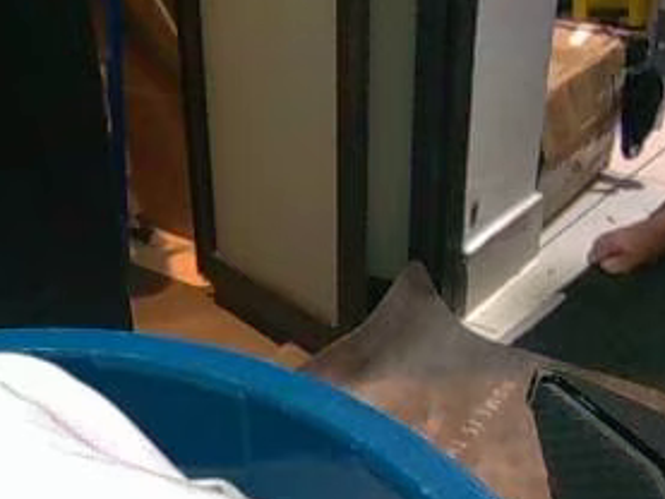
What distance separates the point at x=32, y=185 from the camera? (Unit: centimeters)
Depth: 39.7cm.
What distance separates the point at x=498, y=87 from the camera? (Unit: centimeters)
Depth: 118.0cm.
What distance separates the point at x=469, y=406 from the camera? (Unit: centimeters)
Depth: 108.3cm.
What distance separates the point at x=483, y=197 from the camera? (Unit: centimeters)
Depth: 122.6cm.
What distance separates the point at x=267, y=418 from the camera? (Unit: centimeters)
Depth: 25.9cm.
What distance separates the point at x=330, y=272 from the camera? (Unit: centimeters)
Depth: 111.6cm.
